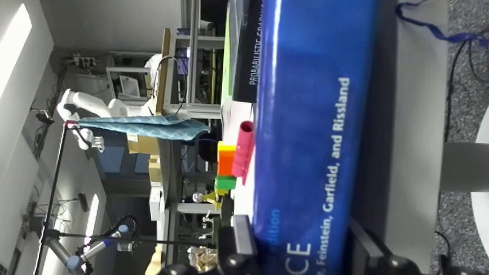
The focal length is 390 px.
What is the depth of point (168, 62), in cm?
284.0
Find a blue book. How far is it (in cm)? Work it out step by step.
Pixel: (308, 131)
Edges: (255, 148), (357, 159)
Span in pixels = sqrt((357 - 255)**2 + (159 - 148)**2) = 103 px
True span ~ 3.4 cm
Distance from the camera = focal length * true span / span in pixels = 390 * 3.4 / 103 = 12.9 cm
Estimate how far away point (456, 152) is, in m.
0.75
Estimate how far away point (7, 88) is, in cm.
314.5
